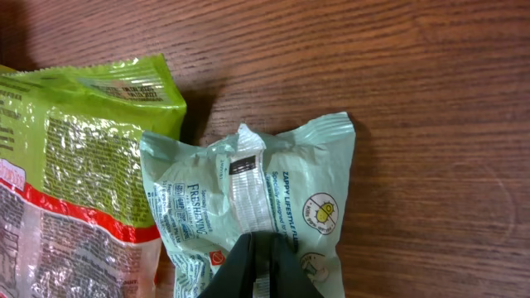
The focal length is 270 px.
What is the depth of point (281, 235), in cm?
8.9
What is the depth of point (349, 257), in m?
0.108
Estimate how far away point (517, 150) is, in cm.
8.6
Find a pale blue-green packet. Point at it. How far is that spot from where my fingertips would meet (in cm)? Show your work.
Where the fingertips would meet: at (261, 246), depth ≈ 9.5 cm
Pale blue-green packet: at (262, 182), depth ≈ 9.1 cm
Forward = object depth - fingertip depth = 9.1 - 9.5 = -0.4 cm
Right of the fingertips ≈ 0.0 cm
Down from the fingertips ≈ -2.3 cm
Distance = √(forward² + right² + down²) = √((-0.4)² + 0.0² + (-2.3)²) = 2.3 cm
